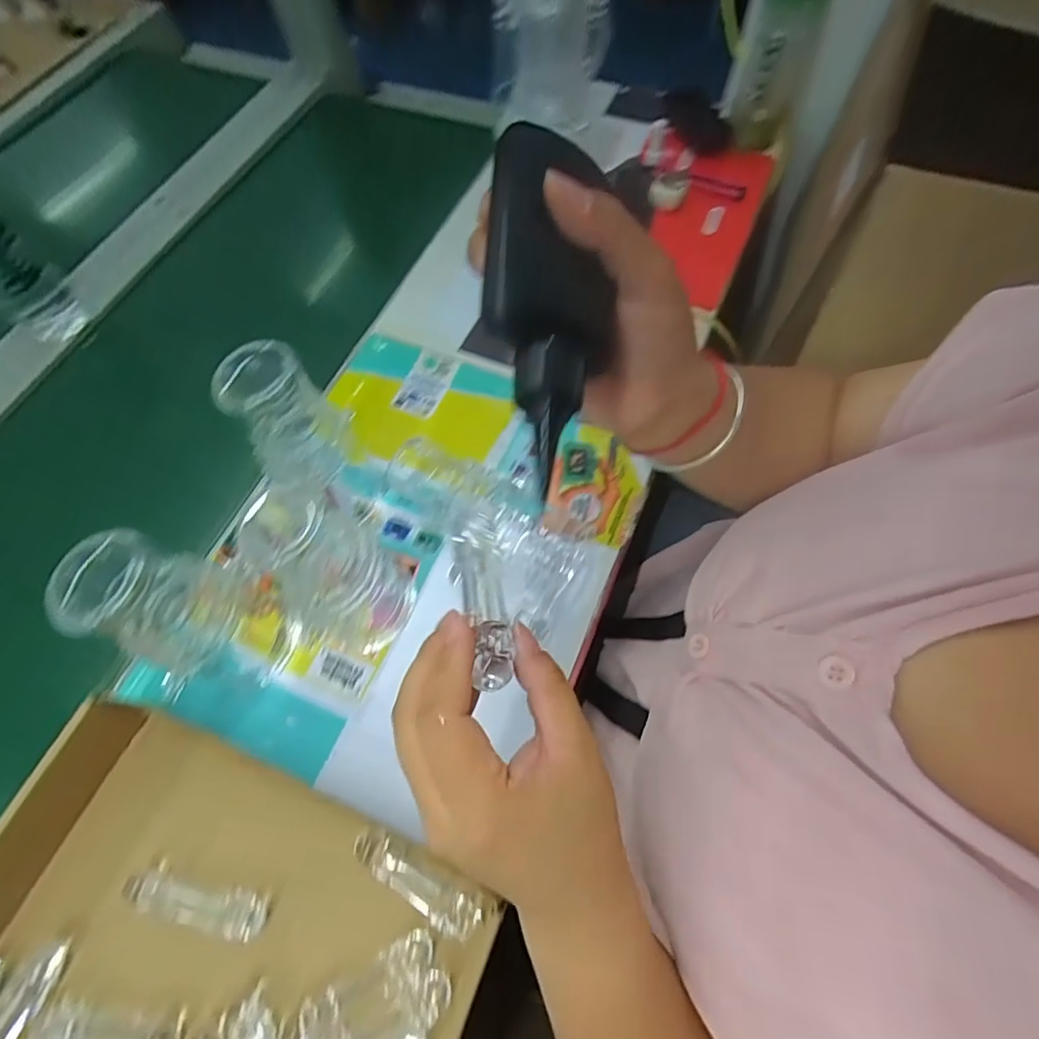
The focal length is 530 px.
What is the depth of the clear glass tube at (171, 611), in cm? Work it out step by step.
Edge pixels: (53, 569), (246, 642)
Physical size ≈ 13.7 cm
Size in pixels = √((246 − 53)² + (642 − 569)²) = 206 px
Distance = focal length × physical size / size in pixels = 530 × 13.7 / 206 = 35.2 cm
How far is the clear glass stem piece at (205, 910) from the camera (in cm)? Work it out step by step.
Edge pixels: (124, 886), (267, 921)
Physical size ≈ 9.6 cm
Size in pixels = √((267 − 124)² + (921 − 886)²) = 147 px
Distance = focal length × physical size / size in pixels = 530 × 9.6 / 147 = 34.6 cm
